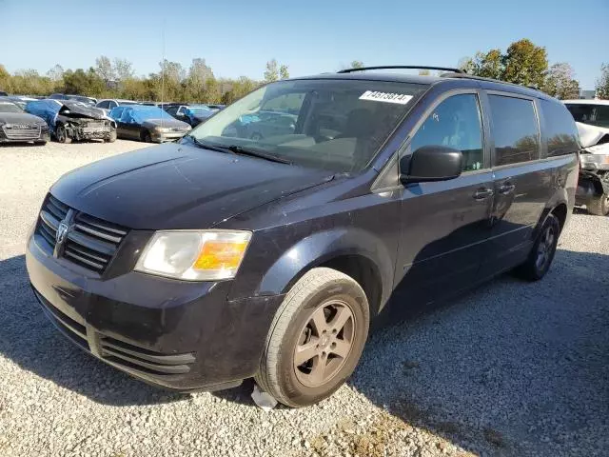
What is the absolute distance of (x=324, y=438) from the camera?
2.40 metres

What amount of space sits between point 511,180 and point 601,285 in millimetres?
2219

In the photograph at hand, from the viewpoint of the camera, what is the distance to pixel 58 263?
240 cm

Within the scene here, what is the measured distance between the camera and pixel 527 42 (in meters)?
37.1

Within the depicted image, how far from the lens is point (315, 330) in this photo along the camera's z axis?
254 cm

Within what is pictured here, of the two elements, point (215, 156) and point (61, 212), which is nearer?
point (61, 212)

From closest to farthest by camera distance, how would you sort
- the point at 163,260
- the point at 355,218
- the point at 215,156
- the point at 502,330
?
the point at 163,260 < the point at 355,218 < the point at 215,156 < the point at 502,330

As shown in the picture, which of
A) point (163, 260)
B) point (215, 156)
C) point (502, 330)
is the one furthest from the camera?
point (502, 330)

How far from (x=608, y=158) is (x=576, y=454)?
24.4 feet

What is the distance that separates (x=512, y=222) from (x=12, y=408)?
3.65 m

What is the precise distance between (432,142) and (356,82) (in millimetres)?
740

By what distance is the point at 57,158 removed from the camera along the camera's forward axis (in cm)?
1251

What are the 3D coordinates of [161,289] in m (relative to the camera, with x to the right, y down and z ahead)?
(-0.62, 0.26, 2.10)

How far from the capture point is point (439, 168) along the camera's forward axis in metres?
2.77

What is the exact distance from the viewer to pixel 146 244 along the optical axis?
2162 mm

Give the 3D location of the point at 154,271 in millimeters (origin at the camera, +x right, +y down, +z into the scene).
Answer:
(-659, 190, 2141)

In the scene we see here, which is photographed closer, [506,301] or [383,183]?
[383,183]

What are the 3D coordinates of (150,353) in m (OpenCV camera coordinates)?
(-0.68, 0.55, 2.15)

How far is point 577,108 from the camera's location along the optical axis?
9.95 m

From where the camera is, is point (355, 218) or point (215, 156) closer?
point (355, 218)

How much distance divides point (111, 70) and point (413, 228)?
68.1 m

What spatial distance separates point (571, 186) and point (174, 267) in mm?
4519

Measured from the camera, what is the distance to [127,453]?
2207 mm
